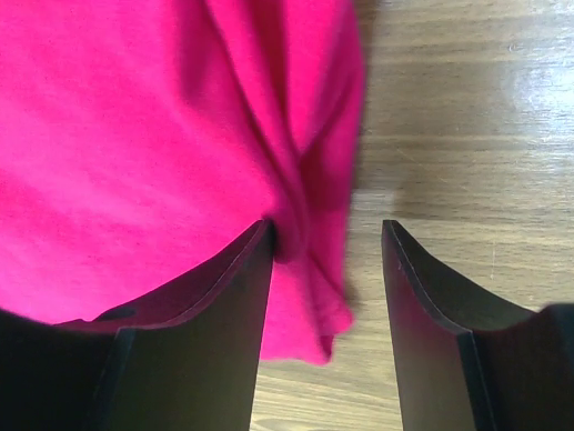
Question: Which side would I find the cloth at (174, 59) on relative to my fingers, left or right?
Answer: Left.

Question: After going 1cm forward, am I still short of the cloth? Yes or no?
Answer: Yes.

